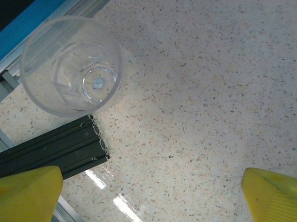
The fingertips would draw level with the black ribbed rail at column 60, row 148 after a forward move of 10.0cm.
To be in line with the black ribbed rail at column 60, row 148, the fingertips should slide 10.8cm to the left.
